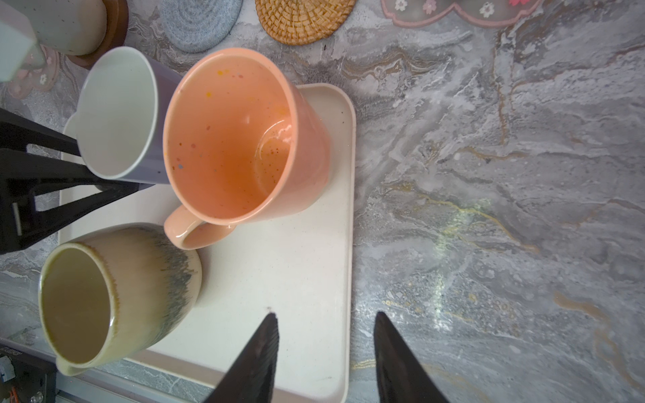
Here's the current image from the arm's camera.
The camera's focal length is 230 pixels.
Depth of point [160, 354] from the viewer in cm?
Around 25.4 centimeters

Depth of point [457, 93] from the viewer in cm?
Around 17.9 centimeters

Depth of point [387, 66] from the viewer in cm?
Around 19.5 centimeters

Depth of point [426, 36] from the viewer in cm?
Around 18.6 centimeters

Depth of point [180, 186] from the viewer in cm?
Around 13.5 centimeters

